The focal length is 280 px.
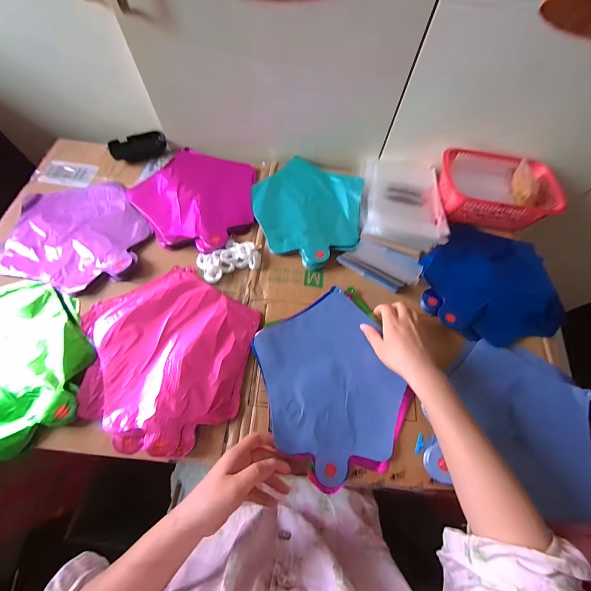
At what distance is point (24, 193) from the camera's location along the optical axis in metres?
0.548

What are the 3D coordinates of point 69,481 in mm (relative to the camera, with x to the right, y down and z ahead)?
(-693, 569, 844)

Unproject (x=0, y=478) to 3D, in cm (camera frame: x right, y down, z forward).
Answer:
(-86.2, 53.4, 80.5)

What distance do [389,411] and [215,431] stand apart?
0.823ft

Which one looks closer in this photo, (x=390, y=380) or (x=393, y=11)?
(x=390, y=380)

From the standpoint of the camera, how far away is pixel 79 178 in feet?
1.877

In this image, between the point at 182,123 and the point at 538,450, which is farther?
the point at 182,123

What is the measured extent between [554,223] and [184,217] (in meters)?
1.417

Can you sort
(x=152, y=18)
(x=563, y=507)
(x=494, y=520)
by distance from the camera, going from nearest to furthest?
(x=494, y=520), (x=563, y=507), (x=152, y=18)

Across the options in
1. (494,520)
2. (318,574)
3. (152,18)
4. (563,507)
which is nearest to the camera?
(494,520)

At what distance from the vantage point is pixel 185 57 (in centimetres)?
46.6

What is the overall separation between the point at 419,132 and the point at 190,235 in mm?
560

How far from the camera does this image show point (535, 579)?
245mm

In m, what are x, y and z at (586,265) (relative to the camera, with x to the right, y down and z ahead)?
(1.126, -0.118, 1.068)

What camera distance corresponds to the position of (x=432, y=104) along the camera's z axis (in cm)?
59.2

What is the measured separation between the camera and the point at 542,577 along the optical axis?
24.5 cm

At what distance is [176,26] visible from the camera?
1.434ft

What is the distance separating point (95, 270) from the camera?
0.464 metres

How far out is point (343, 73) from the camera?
0.595 metres

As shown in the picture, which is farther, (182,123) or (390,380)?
(182,123)

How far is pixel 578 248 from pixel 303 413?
134.0 cm

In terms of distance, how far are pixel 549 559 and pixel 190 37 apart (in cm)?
80.4

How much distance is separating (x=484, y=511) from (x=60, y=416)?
0.528 meters
